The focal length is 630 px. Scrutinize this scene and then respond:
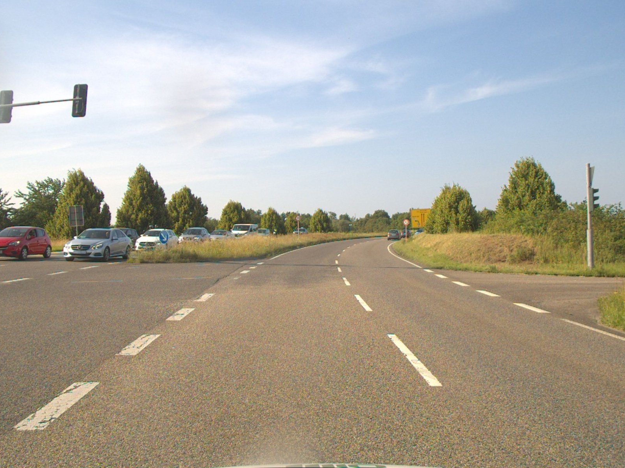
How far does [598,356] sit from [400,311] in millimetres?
4502

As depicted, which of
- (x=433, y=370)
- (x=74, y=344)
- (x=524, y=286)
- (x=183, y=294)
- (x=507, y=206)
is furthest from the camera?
(x=507, y=206)

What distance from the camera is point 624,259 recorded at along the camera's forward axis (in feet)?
91.7

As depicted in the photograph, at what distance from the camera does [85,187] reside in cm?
6733

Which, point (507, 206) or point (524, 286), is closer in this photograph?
point (524, 286)

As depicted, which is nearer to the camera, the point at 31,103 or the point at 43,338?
the point at 43,338

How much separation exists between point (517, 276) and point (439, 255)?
12142 millimetres

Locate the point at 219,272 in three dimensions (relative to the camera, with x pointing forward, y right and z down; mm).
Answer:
(22921, -3382, 1320)

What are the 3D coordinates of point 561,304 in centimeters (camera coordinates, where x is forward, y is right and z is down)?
(1427, 559, 151)

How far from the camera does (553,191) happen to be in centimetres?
4506

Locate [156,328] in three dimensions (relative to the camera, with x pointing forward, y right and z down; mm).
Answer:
(9706, -2412, 1401)

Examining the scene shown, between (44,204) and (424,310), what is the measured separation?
73.8m

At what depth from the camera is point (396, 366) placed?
23.7ft

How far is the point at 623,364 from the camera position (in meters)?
7.69

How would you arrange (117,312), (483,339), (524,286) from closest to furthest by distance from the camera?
(483,339), (117,312), (524,286)

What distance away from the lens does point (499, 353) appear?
8.24m

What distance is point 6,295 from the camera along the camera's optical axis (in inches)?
561

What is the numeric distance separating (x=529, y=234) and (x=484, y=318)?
21671mm

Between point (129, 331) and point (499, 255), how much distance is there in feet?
80.9

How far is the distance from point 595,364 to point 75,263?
75.8 ft

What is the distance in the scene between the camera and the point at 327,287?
56.7 ft

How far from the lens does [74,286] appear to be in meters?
16.5

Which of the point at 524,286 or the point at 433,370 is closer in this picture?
the point at 433,370
